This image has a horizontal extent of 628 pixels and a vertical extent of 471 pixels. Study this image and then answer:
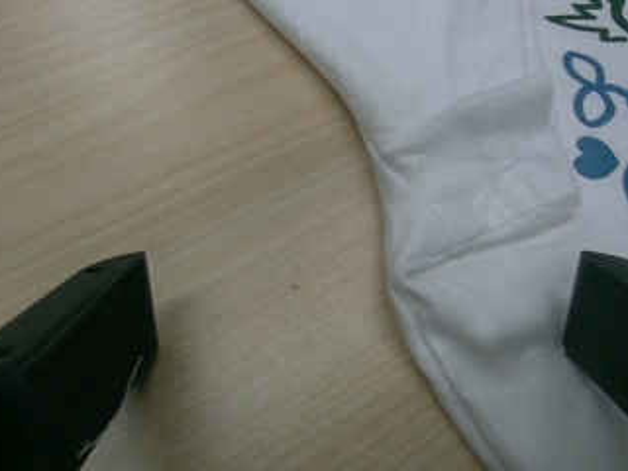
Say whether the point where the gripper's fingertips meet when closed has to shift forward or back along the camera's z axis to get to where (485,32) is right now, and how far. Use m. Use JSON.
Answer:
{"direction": "forward", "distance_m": 0.023}

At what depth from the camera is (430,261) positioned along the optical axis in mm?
93

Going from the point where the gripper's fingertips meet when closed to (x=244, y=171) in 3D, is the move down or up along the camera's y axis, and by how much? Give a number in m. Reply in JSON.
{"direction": "up", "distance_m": 0.025}

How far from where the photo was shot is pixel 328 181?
115 millimetres

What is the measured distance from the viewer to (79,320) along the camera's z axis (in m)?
0.062

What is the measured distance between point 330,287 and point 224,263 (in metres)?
0.026

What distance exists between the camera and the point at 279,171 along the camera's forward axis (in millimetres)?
117

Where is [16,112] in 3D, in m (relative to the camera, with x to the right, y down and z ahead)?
(-0.089, -0.037, 0.129)

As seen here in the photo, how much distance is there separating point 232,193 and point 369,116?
0.139 feet

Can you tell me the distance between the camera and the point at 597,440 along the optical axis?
8.2 cm

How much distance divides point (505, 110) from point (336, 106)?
1.88 inches

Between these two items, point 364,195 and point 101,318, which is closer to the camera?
point 101,318

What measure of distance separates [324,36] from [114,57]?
0.225 ft

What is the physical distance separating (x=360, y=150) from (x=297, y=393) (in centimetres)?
6.7

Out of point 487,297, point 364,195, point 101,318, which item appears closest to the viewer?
point 101,318

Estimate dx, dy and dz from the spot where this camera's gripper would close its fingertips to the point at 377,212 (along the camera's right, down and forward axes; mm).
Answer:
(4, -13, -3)

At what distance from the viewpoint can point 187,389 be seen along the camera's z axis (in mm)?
90

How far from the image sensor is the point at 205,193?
0.373 ft

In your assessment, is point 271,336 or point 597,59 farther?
point 597,59

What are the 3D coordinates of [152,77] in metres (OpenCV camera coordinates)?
(-0.051, -0.050, 0.135)

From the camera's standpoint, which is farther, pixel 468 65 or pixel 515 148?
pixel 468 65

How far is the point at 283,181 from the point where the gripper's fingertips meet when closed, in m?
0.030

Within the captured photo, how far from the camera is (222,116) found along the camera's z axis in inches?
4.97

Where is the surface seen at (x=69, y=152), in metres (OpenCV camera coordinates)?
(-0.069, -0.024, 0.121)

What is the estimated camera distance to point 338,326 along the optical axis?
0.096 metres

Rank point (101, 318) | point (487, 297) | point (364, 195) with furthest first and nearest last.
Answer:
point (364, 195) → point (487, 297) → point (101, 318)

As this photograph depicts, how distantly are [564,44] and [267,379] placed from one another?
0.136 metres
